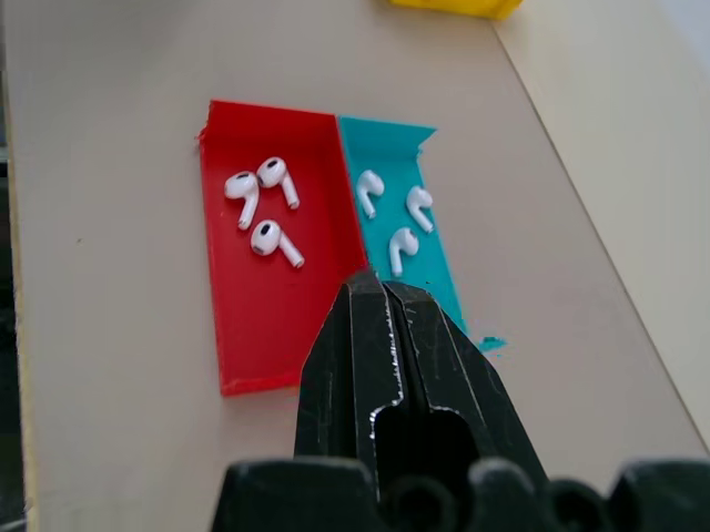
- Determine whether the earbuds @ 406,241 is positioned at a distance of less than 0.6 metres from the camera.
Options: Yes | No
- Yes
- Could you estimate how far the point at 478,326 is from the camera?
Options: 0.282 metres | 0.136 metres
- 0.282 metres
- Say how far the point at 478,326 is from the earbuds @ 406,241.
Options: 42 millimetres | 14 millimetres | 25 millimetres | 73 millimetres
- 73 millimetres
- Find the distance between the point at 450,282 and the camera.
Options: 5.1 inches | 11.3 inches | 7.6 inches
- 11.3 inches
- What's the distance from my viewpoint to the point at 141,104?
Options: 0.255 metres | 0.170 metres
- 0.255 metres
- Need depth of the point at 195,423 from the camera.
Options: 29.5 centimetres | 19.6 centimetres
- 19.6 centimetres
